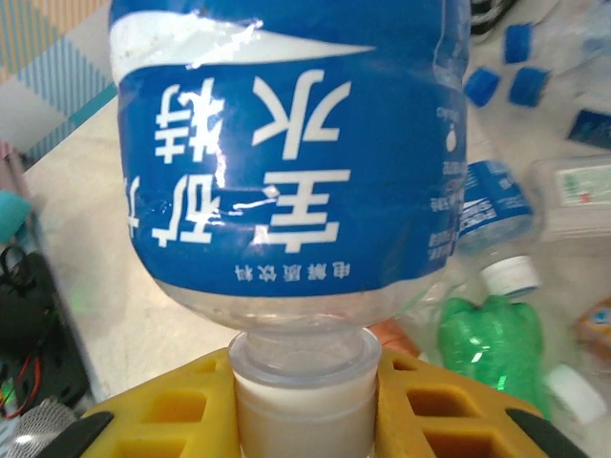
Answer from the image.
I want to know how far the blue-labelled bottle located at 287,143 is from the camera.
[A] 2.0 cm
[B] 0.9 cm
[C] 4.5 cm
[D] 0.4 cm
C
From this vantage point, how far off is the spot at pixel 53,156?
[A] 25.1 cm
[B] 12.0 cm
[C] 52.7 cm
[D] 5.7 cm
C
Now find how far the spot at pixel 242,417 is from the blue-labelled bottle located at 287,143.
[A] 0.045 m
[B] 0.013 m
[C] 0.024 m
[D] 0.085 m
A
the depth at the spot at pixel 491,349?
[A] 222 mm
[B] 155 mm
A
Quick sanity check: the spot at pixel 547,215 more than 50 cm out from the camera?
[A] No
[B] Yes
A
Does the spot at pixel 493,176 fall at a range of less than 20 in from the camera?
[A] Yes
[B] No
A
